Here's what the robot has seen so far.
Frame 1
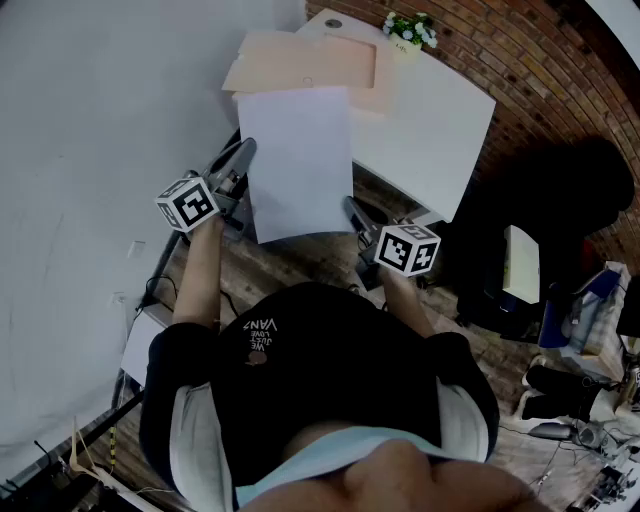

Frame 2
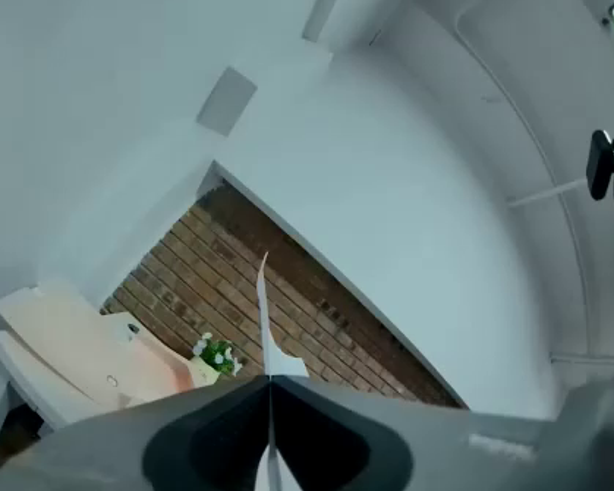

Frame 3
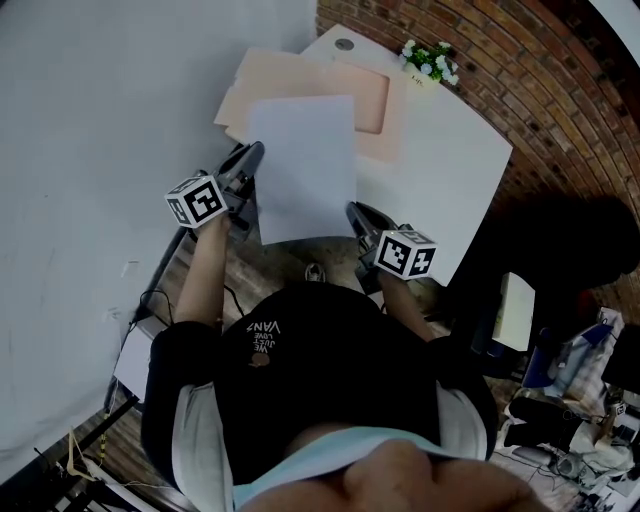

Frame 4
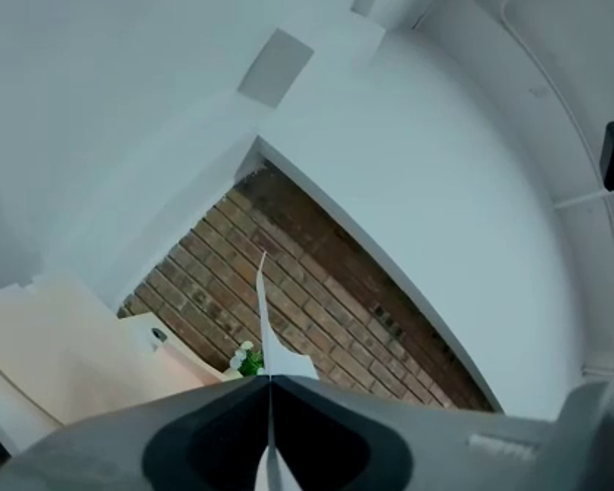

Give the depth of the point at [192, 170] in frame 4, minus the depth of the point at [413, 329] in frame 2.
-42.5 cm.

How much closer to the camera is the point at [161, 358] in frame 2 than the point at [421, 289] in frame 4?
20.7 cm.

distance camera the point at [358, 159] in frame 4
74.2 cm.

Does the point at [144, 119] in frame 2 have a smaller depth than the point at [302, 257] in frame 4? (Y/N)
Y.

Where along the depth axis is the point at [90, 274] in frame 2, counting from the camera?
48.3 cm.

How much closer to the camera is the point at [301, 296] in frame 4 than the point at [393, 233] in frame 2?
22.5 cm.

